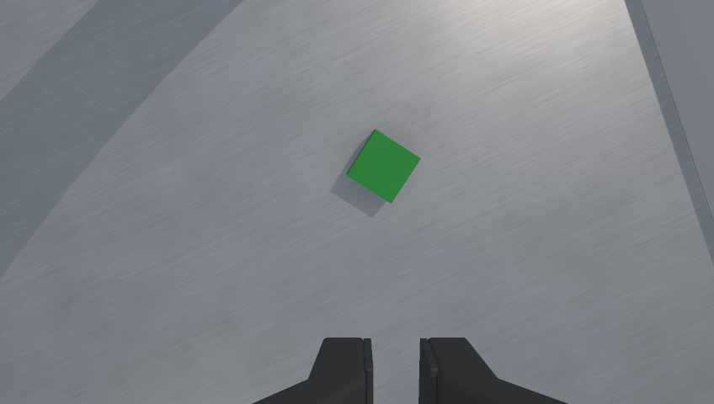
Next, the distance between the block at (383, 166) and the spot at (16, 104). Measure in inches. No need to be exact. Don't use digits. Thirteen inches.
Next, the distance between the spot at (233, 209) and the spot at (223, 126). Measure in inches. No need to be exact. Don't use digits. Three inches.
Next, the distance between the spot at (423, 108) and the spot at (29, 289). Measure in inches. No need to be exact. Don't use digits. Sixteen inches.
